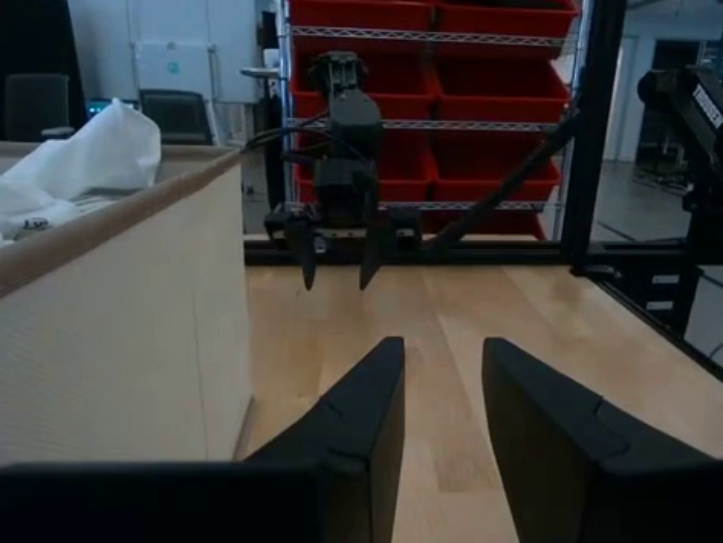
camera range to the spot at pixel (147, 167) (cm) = 31.5
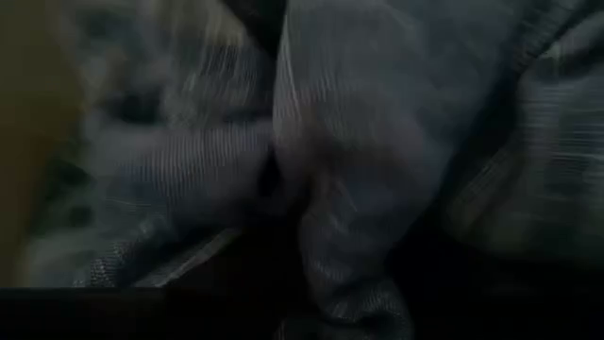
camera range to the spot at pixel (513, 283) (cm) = 5.9
